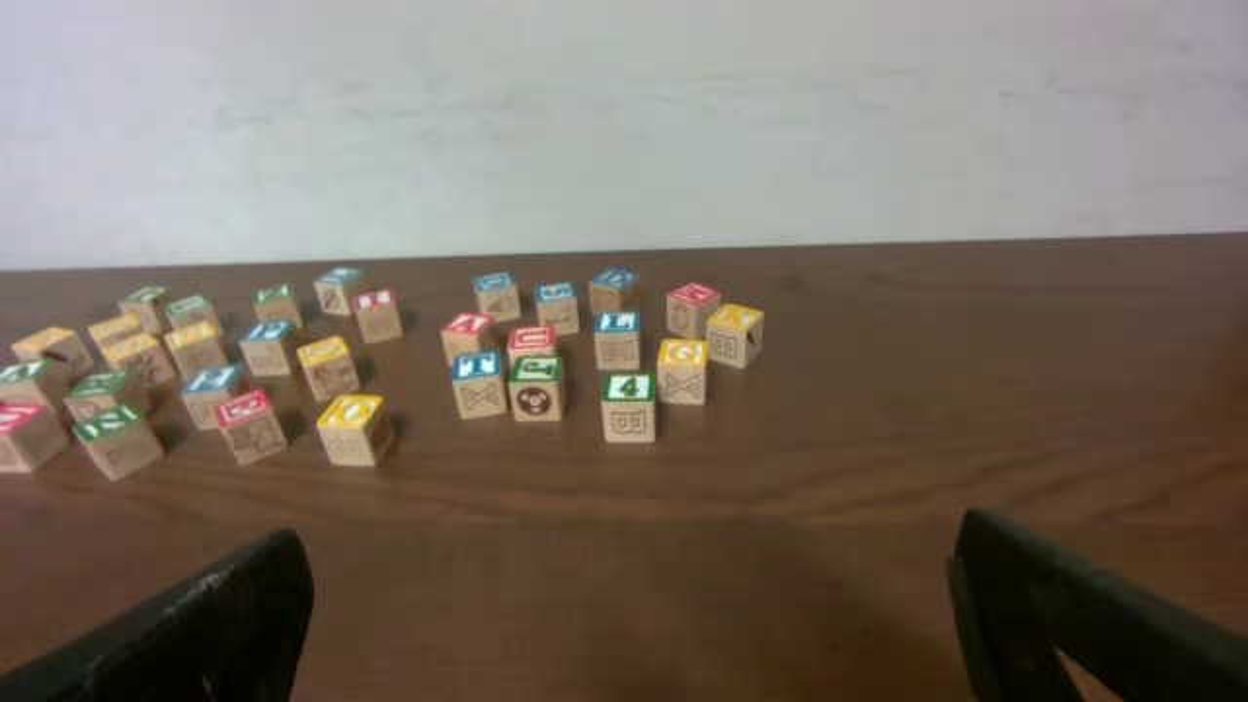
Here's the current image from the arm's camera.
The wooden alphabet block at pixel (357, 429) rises 0.031 meters from the tabletop.
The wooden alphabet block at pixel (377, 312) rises 0.031 meters from the tabletop.
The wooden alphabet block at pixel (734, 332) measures 0.036 meters across.
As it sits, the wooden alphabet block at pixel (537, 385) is 0.031 meters tall.
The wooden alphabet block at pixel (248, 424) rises 0.031 meters from the tabletop.
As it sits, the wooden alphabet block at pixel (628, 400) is 0.032 meters tall.
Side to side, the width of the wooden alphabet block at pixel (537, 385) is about 0.033 meters.
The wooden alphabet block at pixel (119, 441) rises 0.031 meters from the tabletop.
